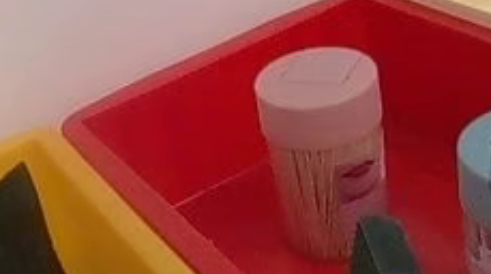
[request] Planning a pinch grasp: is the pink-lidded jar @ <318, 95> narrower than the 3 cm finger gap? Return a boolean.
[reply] false
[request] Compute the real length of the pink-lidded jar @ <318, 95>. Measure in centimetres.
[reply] roughly 9.5 cm
